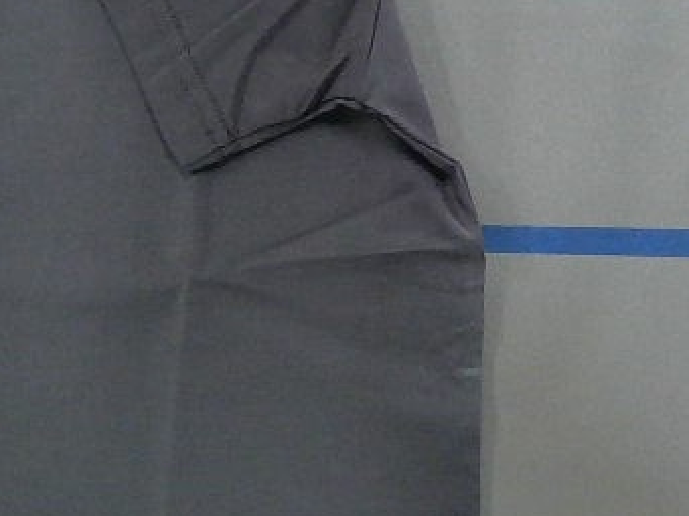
the spot at pixel (548, 349) distance to camera: 33 cm
the spot at pixel (495, 393) range from camera: 33 cm
camera range to the spot at pixel (157, 11): 34 cm
distance the spot at pixel (487, 126) to the spot at pixel (138, 278): 14 cm
